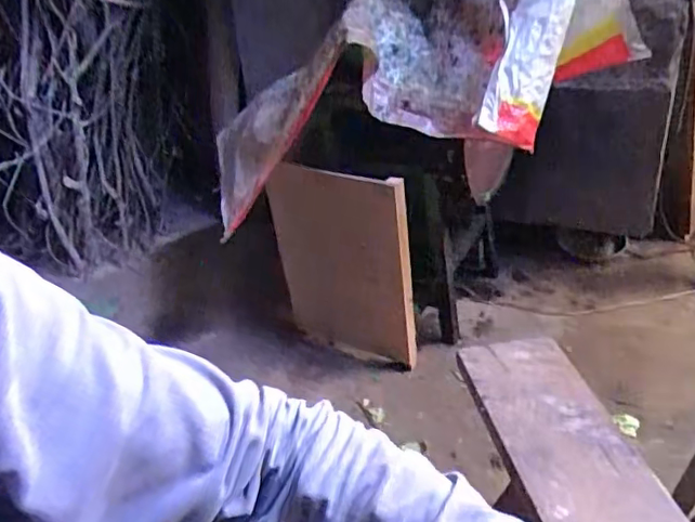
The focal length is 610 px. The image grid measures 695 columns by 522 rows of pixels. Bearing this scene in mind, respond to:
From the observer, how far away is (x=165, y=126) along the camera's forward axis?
203.1 cm

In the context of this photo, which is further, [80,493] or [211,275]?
[211,275]

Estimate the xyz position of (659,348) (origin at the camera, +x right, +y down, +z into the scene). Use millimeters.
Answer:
(726, 203, 1419)

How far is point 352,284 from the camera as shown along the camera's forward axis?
1.475m

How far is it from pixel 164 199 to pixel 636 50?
150.5 cm

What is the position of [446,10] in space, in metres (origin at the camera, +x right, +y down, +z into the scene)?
(0.206, -0.520, 1.267)

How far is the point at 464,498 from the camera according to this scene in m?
0.328

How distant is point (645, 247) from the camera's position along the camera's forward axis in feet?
5.783

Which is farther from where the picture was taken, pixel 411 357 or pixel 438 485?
pixel 411 357

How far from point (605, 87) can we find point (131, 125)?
1.458m

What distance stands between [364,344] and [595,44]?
0.860 m

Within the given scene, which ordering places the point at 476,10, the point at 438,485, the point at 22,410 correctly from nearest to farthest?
the point at 22,410 → the point at 438,485 → the point at 476,10

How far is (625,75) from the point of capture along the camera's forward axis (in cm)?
141.3

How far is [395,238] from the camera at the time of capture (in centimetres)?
133.6

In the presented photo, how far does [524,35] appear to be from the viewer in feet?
3.924

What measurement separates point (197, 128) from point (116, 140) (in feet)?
0.971

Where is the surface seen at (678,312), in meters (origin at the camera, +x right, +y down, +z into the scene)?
(0.863, 0.134, 1.592)

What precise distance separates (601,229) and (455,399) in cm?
72.6

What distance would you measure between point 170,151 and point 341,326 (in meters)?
0.938

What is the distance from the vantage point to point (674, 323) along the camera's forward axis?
1.475 m

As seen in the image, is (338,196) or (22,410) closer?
(22,410)

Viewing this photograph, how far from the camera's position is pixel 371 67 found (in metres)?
1.198

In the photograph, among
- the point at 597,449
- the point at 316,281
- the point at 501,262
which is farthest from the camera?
the point at 501,262
